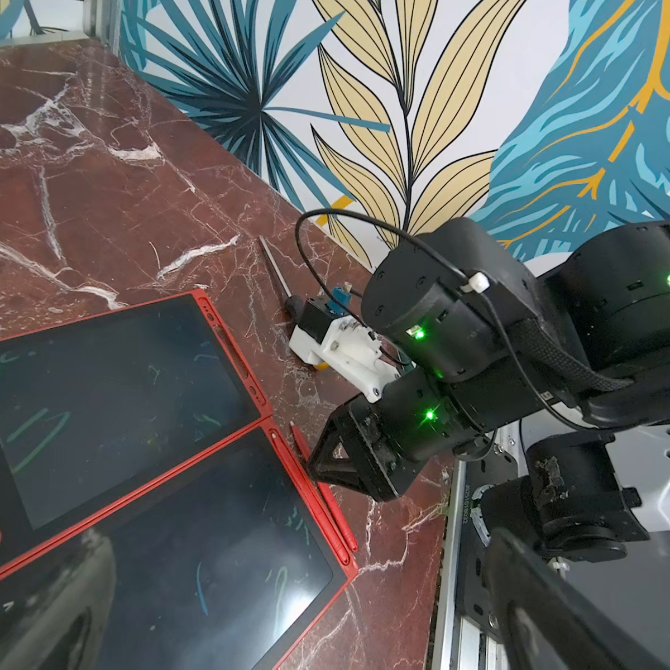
Checking: how far is the tablet at (71, 412) from my camera right now, in inches?
11.0 in.

Check the distance from my fingertips to the red stylus at (297, 436). Answer in inches.
10.6 in.

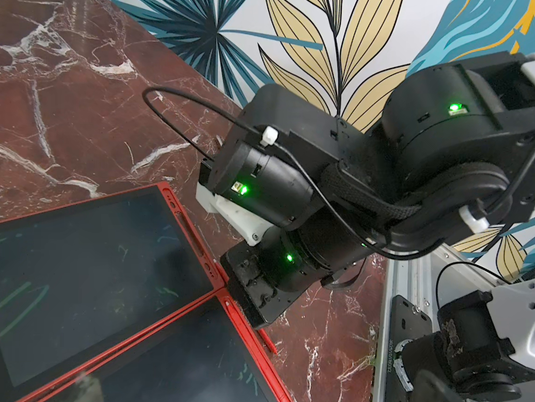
Checking: how far is the tablet at (48, 288) from my camera right now, in inches?
10.7 in.

